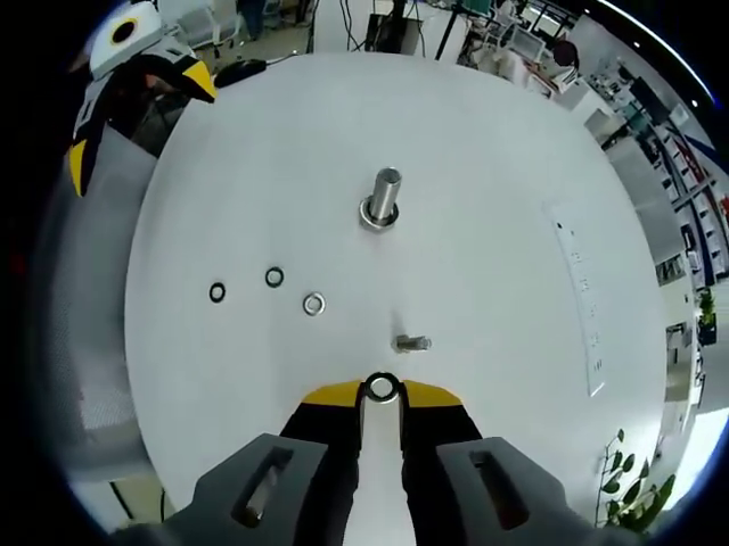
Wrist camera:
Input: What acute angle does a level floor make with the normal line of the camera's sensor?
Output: 72°
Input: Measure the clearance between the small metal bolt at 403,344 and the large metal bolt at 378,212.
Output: 0.092 meters
